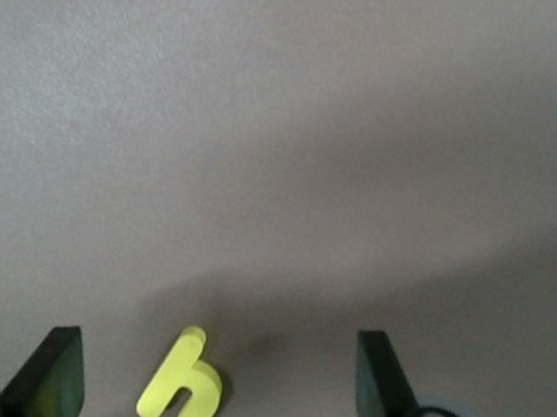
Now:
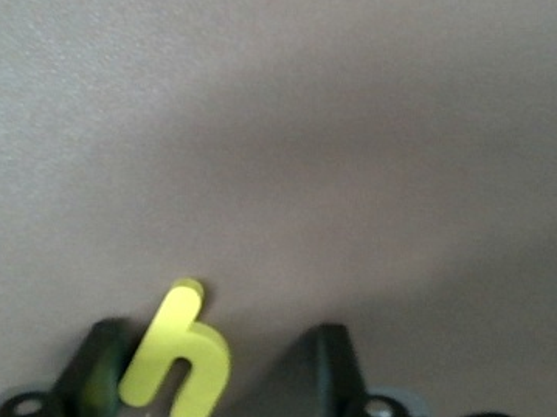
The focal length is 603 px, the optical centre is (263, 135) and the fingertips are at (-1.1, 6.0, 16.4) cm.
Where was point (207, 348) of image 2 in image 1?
[205, 381]
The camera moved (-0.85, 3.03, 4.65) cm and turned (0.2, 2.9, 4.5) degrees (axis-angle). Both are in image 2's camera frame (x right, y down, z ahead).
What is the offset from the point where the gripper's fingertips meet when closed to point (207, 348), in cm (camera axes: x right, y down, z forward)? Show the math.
Same point in image 1: (205, 381)
Lens distortion: small
With the camera's turn undone = (205, 381) rotated by (-0.2, -2.9, -4.5) degrees = (194, 390)
Shift in y = 390 − 348 = 42 px
Pixels from centre = 390 − 135 = 255 px
Depth = (focal length × move down − pixels from centre × move ahead) / shift = (603 × 3.03 − 255 × 4.65) / 42 = (1827.09 − 1185.75) / 42 = 641.34 / 42 = 15.3 cm
Right of the camera = (x − centre x) × depth / focal length = (207 − 263) × 15.3 / 603 = -1.4 cm
Down from the camera = (y − centre y) × depth / focal length = (348 − 135) × 15.3 / 603 = 5.4 cm
Offset = (right, down, depth) − fingertips = (-1.4, 5.4, 15.3) − (-1.1, 6.0, 16.4) = (-0.3, -0.6, -1.1) cm
Would closing now pinch that exact spot? yes
